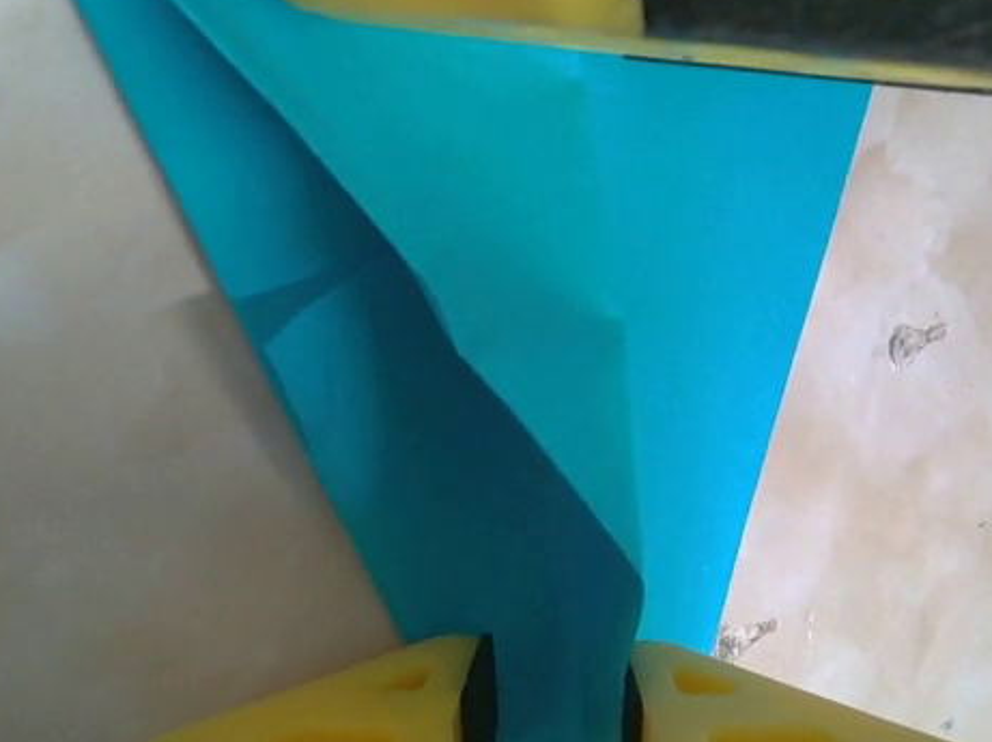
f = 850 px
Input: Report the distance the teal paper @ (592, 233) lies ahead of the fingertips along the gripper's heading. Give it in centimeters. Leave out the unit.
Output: 2.1
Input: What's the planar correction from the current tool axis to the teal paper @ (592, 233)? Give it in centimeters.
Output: right by 0.4 and up by 4.5
